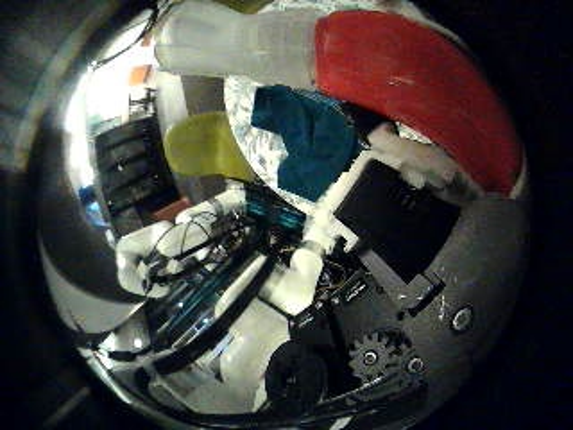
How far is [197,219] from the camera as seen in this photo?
1.482ft

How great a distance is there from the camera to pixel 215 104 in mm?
1354

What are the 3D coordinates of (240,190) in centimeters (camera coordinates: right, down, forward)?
(-22.2, -10.5, 65.7)

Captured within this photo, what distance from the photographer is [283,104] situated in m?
0.294

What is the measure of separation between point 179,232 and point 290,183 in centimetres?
38.3

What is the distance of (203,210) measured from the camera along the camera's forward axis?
19.84 inches

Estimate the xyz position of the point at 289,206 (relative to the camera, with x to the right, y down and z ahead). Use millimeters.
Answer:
(17, -20, 565)

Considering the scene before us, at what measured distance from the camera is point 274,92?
279 millimetres

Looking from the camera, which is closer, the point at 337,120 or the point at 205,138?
the point at 337,120

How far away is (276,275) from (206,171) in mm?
986

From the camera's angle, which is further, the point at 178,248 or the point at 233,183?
the point at 233,183

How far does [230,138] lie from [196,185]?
1.833 m

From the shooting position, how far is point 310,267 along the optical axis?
0.346 meters

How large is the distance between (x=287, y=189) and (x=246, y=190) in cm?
31.3

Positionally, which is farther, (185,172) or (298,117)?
(185,172)

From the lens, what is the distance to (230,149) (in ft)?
3.013

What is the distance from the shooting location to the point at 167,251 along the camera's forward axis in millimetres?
319

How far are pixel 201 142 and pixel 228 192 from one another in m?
0.513

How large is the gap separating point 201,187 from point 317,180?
94.13 inches

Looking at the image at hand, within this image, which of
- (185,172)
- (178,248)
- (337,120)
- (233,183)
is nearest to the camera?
(337,120)

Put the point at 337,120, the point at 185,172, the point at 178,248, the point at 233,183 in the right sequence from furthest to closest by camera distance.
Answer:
the point at 185,172 > the point at 233,183 > the point at 178,248 > the point at 337,120

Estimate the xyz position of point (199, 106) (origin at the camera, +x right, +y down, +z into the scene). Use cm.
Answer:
(-127.0, -156.3, 145.9)

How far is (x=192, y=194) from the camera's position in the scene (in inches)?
94.71
